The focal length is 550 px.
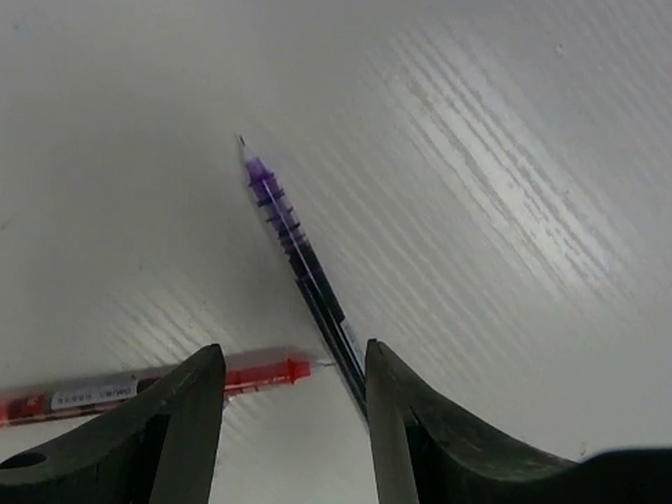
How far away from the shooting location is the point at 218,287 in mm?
178

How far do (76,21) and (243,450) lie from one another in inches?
5.85

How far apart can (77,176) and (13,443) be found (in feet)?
0.334

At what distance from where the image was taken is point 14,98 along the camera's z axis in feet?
0.534

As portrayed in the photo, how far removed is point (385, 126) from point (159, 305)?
9.3 cm

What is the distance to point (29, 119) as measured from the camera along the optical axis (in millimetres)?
164

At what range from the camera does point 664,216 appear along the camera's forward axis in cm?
17.8

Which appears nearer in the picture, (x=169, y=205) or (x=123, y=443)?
(x=123, y=443)

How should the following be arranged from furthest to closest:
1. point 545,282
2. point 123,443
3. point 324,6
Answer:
1. point 545,282
2. point 324,6
3. point 123,443

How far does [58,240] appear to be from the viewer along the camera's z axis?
172mm

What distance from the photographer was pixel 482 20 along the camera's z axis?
164 mm

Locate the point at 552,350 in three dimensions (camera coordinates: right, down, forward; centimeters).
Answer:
(7.4, 3.3, 18.6)

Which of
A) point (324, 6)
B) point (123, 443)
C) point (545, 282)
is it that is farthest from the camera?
point (545, 282)

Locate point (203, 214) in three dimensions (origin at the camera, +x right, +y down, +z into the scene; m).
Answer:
(-0.042, -0.012, 0.172)

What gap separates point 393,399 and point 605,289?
0.376 ft

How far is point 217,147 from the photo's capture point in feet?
0.552

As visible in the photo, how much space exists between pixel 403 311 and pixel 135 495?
119 mm

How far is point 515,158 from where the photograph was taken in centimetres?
17.2

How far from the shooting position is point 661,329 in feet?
0.612

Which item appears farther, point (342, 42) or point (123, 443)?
point (342, 42)

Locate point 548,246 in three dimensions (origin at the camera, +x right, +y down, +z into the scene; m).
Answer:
(0.068, -0.002, 0.179)

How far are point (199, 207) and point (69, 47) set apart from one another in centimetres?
6.0
